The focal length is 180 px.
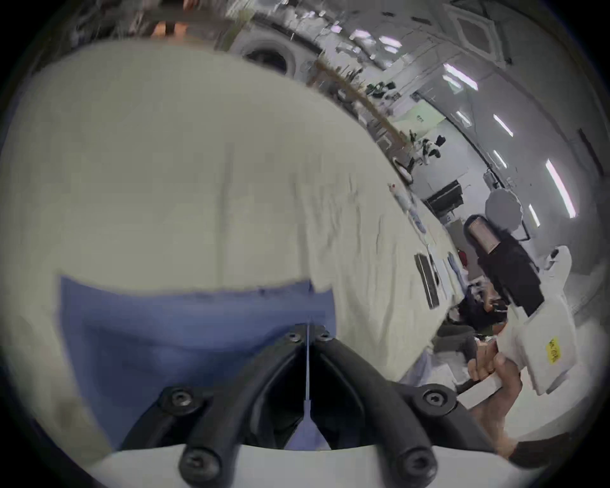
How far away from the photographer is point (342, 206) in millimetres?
335

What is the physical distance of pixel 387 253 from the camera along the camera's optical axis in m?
0.363

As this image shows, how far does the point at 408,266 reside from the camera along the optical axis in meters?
0.405

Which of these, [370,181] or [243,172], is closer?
[243,172]

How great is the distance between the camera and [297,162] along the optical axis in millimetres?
306

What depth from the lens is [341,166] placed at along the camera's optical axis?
421 mm

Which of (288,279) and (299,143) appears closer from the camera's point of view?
(288,279)

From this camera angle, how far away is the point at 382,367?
22.1cm

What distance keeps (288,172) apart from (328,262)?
15.8cm

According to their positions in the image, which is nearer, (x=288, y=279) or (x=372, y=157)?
(x=288, y=279)

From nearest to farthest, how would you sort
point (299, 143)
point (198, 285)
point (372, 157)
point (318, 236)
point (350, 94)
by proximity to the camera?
point (198, 285) → point (318, 236) → point (299, 143) → point (372, 157) → point (350, 94)

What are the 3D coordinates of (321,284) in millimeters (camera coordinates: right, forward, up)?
(21, 224, -51)

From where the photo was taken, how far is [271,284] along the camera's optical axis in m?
0.185

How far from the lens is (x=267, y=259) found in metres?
0.195

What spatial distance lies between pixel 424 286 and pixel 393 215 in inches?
8.81

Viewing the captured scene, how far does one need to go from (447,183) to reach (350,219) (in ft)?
16.243

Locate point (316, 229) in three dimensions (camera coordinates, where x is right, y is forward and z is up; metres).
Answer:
(0.017, 0.261, 0.021)

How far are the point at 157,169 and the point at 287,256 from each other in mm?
185

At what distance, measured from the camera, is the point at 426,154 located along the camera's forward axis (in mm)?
2894

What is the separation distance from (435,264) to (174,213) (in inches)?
28.95

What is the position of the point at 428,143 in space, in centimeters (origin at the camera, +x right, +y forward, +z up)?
(262.8, 287.0, 215.4)

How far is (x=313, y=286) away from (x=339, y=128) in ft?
2.145

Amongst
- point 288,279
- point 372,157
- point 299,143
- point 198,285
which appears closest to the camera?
point 198,285
